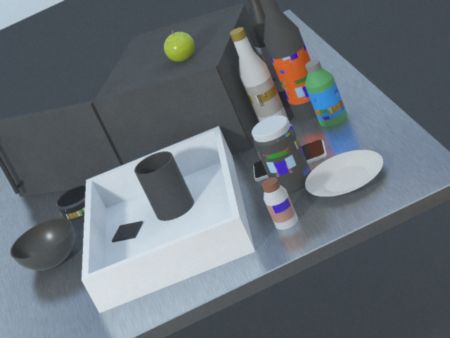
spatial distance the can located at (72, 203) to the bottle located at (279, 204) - 56 centimeters
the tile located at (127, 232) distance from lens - 214 centimeters
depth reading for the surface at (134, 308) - 190 centimeters
